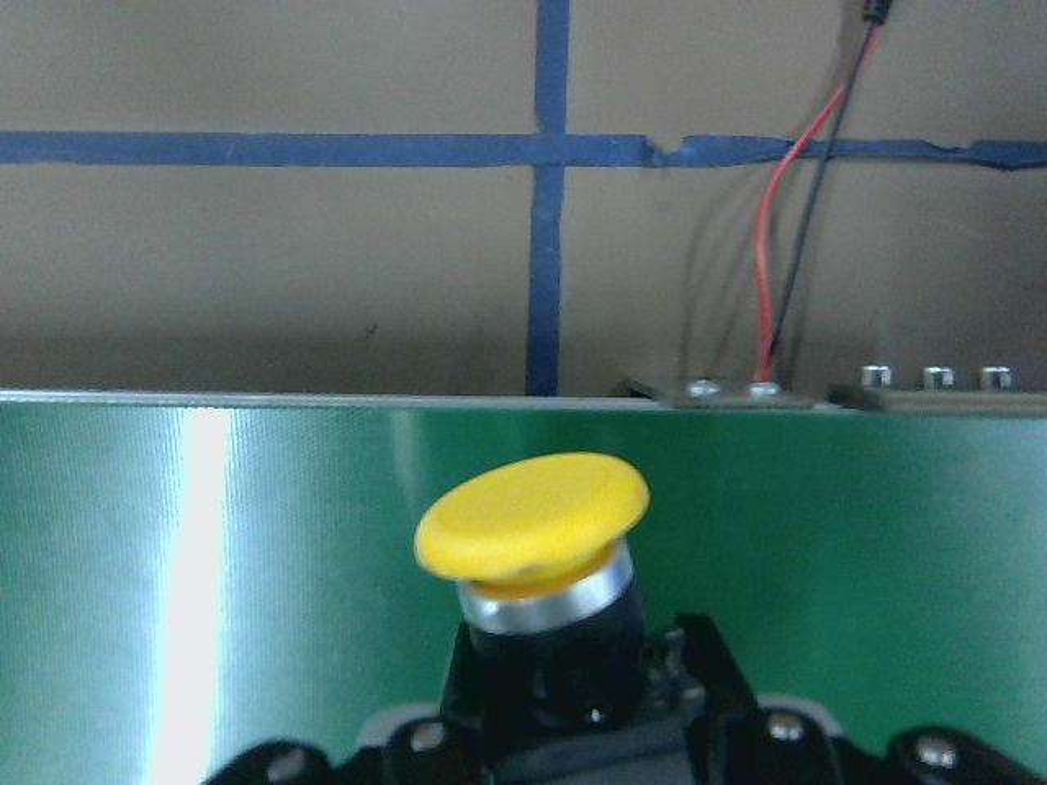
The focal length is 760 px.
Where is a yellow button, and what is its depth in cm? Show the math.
Position in the image: (517, 530)
Endpoints: (430, 570), (640, 476)
Span in pixels = √((640 - 430)² + (570 - 476)²) = 230 px
True span ≈ 4.2 cm
Distance from the camera = focal length × true span / span in pixels = 760 × 4.2 / 230 = 13.9 cm
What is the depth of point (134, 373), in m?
0.247
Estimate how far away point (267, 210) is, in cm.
24.2
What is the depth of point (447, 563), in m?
0.131
